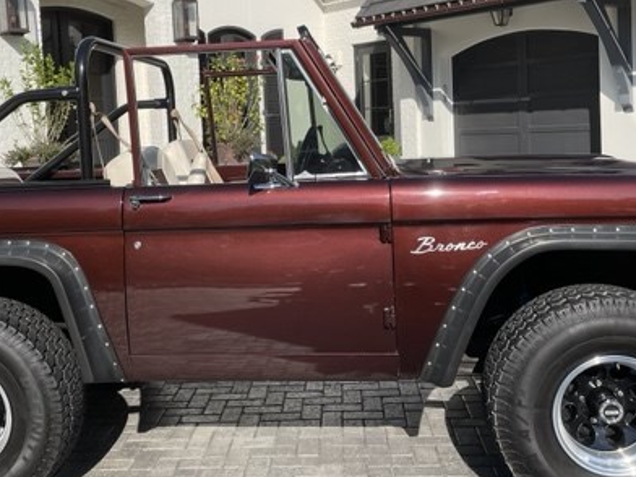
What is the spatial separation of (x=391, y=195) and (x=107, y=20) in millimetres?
10694

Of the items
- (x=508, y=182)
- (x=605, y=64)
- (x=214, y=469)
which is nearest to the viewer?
(x=508, y=182)

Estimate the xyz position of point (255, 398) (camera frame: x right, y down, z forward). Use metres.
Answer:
(-0.36, 0.92, 4.86)

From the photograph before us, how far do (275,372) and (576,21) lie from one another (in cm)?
955

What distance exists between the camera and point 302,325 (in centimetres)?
338

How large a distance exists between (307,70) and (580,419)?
5.79 ft

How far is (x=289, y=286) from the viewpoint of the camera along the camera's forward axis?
3348mm

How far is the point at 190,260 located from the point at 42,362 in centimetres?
72

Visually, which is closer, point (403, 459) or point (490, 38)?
point (403, 459)

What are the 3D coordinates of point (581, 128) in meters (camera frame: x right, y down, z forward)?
(3.78, -1.58, 11.99)

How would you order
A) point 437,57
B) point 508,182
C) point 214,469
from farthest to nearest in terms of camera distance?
point 437,57, point 214,469, point 508,182

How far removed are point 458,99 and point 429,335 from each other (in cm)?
1074

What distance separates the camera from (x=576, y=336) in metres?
3.18

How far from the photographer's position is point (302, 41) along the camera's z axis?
11.3 ft

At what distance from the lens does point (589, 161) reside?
419 cm

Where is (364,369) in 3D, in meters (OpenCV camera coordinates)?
(0.19, 0.53, 3.42)

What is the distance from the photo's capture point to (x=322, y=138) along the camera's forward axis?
3507 millimetres

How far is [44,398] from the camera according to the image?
3.32 meters

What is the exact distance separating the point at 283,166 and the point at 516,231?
3.81ft

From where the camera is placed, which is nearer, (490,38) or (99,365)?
(99,365)

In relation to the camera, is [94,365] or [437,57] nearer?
[94,365]

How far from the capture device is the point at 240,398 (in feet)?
16.0

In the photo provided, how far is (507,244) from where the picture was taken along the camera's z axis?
325 centimetres
